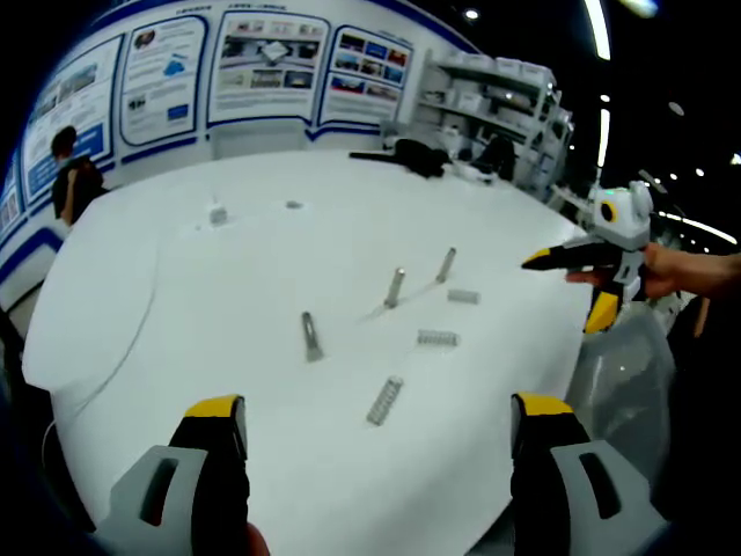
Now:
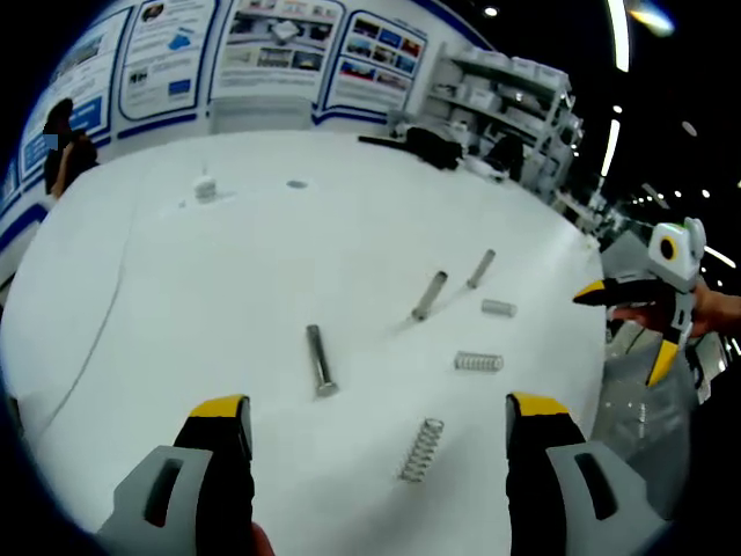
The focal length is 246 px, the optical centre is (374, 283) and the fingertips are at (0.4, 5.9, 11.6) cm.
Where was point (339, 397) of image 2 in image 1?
[325, 363]
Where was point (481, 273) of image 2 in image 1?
[447, 269]
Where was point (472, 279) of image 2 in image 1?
[441, 274]
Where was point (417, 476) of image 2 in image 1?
[380, 419]
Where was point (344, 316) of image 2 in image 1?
[330, 306]
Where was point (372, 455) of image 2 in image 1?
[346, 403]
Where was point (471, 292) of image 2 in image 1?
[441, 285]
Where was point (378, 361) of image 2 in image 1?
[354, 337]
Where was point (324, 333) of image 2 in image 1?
[315, 317]
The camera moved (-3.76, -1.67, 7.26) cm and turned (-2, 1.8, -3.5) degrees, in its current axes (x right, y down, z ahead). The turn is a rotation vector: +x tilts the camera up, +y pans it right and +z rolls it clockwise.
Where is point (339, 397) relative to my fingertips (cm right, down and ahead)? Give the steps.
Same point in image 1: (325, 363)
Lens distortion: too large to triangulate
Depth ≈ 16.8 cm
Right of the camera ≈ -2.6 cm
Down from the camera ≈ 8.5 cm
From the fingertips = (right, down, depth) - fingertips = (-2.6, 8.5, 16.8) - (0.4, 5.9, 11.6) = (-3.0, 2.6, 5.2) cm
Would closing now pinch that exact spot? no
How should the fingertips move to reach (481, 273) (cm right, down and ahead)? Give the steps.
Same point in image 1: (447, 269)
Lens distortion: too large to triangulate
Depth ≈ 30.0 cm
Right of the camera ≈ 13.9 cm
Down from the camera ≈ -1.3 cm
From the fingertips = (right, down, depth) - fingertips = (13.9, -1.3, 30.0) - (0.4, 5.9, 11.6) = (13.5, -7.2, 18.4) cm
Would closing now pinch that exact spot? no
